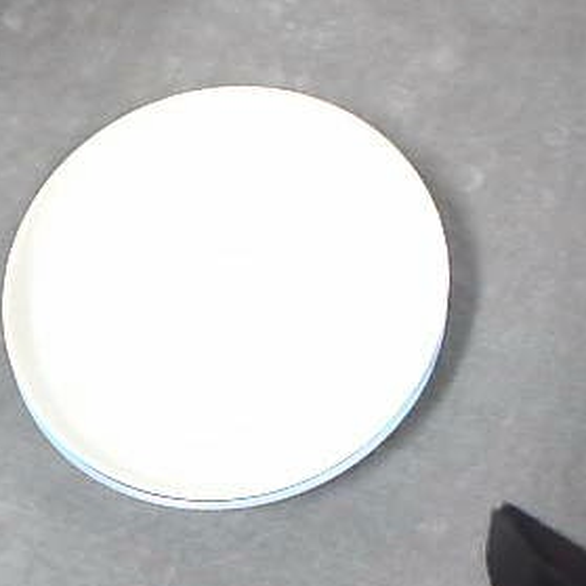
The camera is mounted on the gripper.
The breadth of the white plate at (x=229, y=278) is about 21.0 cm.
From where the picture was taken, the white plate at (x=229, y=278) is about 46.0 cm away.
